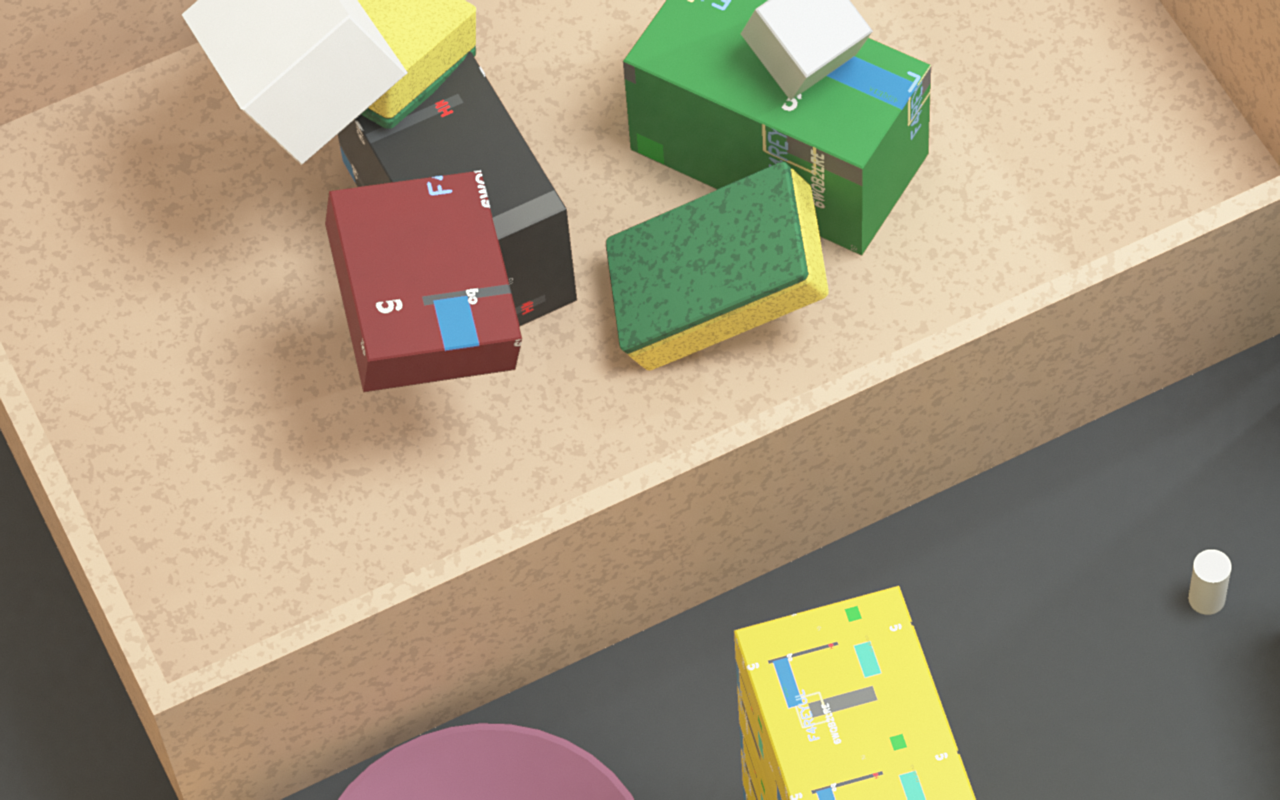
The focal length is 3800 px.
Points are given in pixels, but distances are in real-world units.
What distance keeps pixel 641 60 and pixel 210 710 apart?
0.385m

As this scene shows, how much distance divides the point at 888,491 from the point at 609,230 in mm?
201

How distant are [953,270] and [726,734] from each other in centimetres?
25.9

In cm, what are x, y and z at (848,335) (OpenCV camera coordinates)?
(9.6, -3.0, 175.3)

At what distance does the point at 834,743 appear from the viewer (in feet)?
4.687

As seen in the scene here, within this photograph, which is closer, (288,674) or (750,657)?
(750,657)

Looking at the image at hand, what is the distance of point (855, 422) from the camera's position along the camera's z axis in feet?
5.317

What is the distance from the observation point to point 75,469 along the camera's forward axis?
68.33 inches

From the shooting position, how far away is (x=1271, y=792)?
1628mm

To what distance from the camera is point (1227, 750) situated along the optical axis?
5.377 feet

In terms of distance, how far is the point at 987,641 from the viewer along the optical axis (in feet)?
5.484

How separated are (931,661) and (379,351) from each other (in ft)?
0.912

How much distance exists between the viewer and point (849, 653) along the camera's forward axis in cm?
144.8

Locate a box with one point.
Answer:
[422,281]

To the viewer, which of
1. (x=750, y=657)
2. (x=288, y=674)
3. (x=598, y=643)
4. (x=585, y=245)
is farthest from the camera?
(x=585, y=245)

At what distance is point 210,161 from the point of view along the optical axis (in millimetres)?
1820

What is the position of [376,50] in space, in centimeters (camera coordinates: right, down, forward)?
(-11.6, -15.4, 166.9)

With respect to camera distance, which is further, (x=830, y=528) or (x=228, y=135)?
(x=228, y=135)
